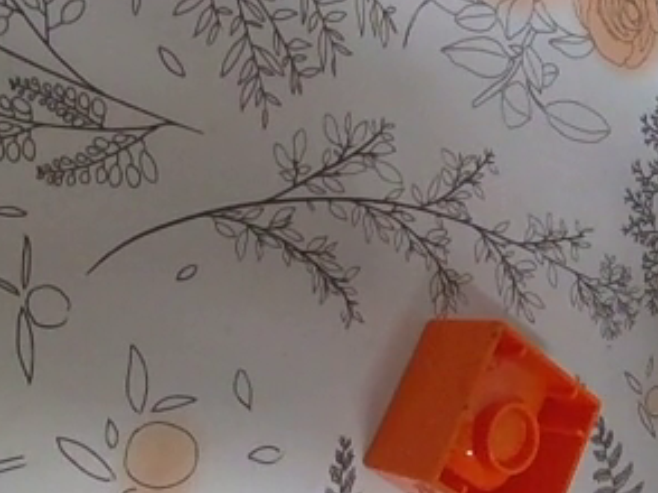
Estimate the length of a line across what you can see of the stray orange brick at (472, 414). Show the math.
Physical size ≈ 3.7 cm
Endpoints: (402, 381), (578, 465)
Size in pixels = sqrt((578 - 402)^2 + (465 - 381)^2) = 195 px
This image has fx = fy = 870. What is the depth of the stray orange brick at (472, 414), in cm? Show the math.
Distance = focal length * physical size / size in pixels = 870 * 3.7 / 195 = 16.5 cm
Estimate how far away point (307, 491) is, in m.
0.155
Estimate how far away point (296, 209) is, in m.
0.153
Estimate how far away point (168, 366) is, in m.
0.142
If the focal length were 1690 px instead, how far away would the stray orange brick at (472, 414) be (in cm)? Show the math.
Distance = focal length * physical size / size in pixels = 1690 * 3.7 / 195 = 32.1 cm
